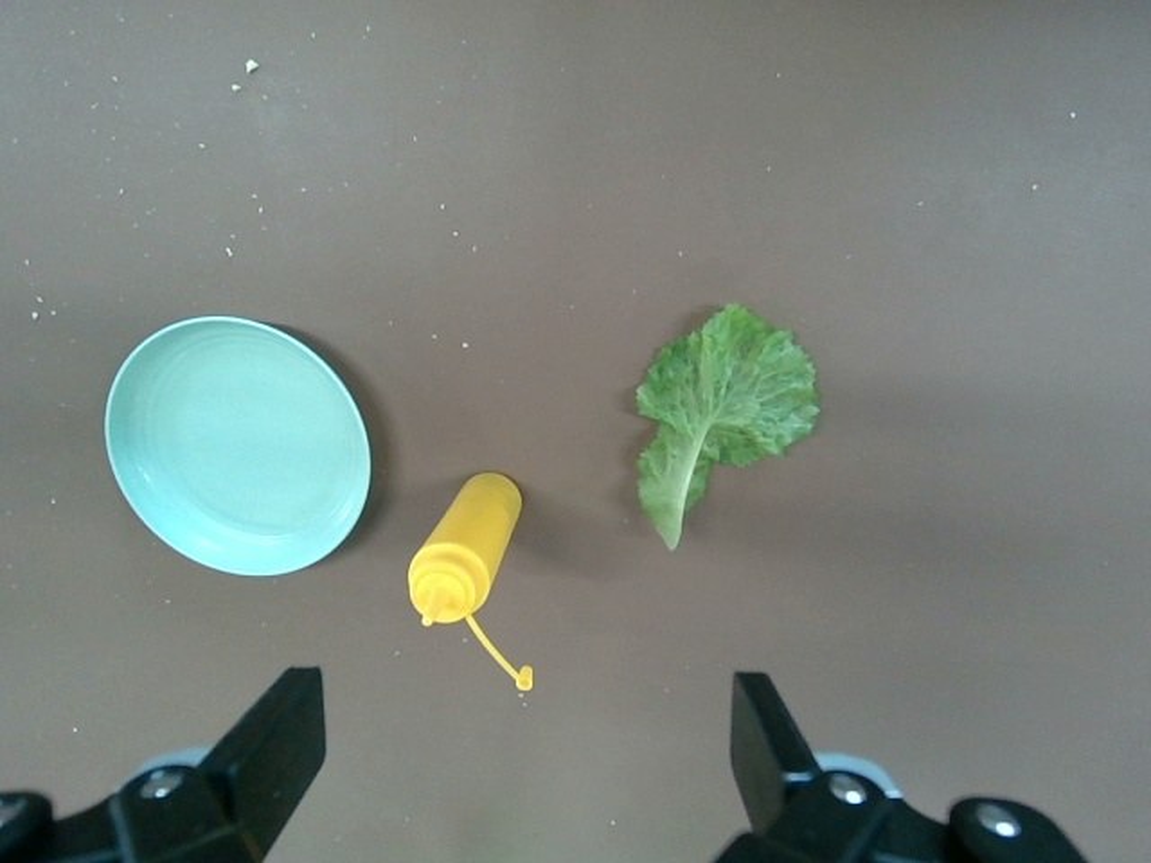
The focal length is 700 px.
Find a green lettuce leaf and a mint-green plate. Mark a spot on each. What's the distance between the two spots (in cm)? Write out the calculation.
Green lettuce leaf: at (729, 394), depth ≈ 47.9 cm
Mint-green plate: at (234, 432), depth ≈ 52.2 cm
Gap across the image ≈ 36.4 cm
Depth gap = 52.2 - 47.9 = 4.3 cm
Total distance = sqrt(gap across the image^2 + depth gap^2) = sqrt(36.4^2 + 4.3^2) = 36.7 cm
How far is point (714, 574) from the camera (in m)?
0.54
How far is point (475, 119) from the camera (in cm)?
45.6
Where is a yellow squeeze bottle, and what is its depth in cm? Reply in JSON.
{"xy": [454, 570], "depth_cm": 38.6}
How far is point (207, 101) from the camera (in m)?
0.46
